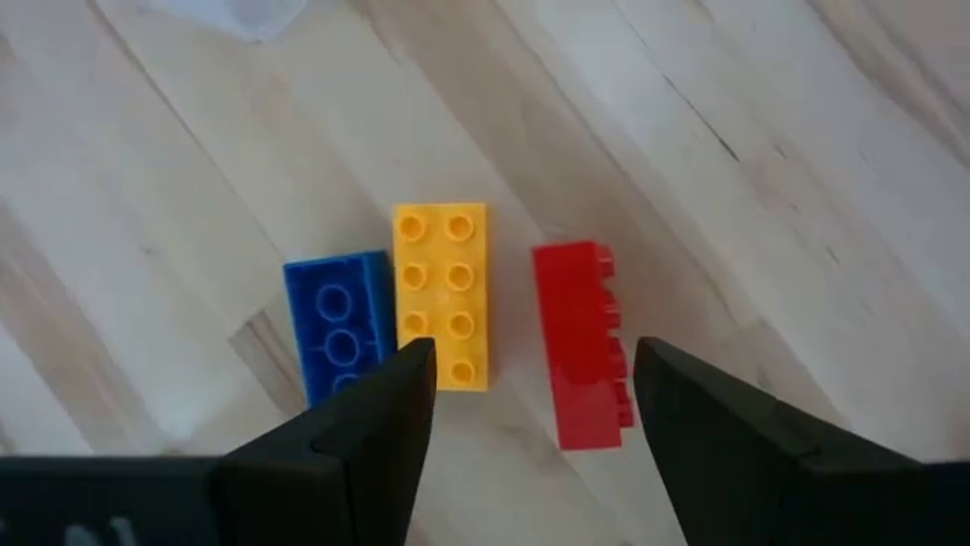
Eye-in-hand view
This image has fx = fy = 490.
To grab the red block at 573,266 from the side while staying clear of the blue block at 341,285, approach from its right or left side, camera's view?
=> right
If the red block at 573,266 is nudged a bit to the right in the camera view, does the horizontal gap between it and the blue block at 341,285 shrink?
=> no
